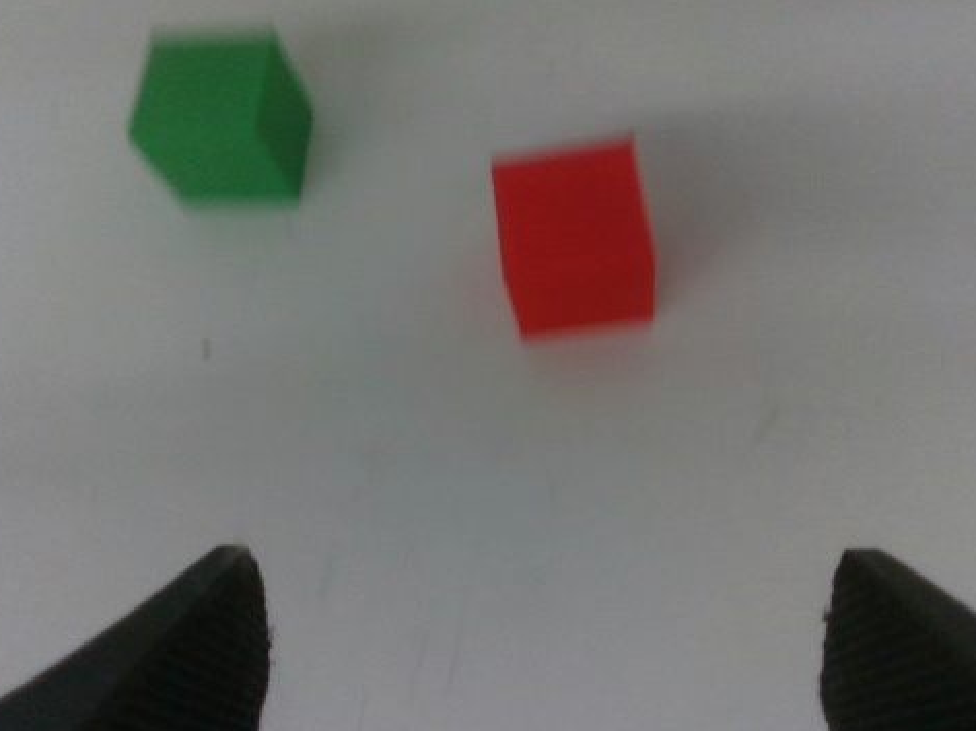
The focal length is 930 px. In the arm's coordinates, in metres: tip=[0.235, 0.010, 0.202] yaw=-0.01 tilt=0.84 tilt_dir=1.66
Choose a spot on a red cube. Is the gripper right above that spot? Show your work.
Red cube: at (573, 239)
Where the gripper would land: below the image
Offset right in the image: about 0.005 m
Offset up in the image: about 0.148 m
Image right, in the arm's axes = (cos(yaw), sin(yaw)) = (cos(-0.01), sin(-0.01)) = (1.000, -0.010)
Image up, in the arm's axes = (-sin(yaw), cos(yaw)) = (0.010, 1.000)
Move = offset right * image right + offset up * image up = 0.005 * (1.000, -0.010) + 0.148 * (0.010, 1.000) = (0.006, 0.148) m
Target = tip + move = (0.235, 0.010) + (0.006, 0.148) = (0.241, 0.158) m
Distance to move = sqrt(0.006^2 + 0.148^2) = 0.148 m
Lined up (within 0.02 m)? 0.148 >= 0.02, so no
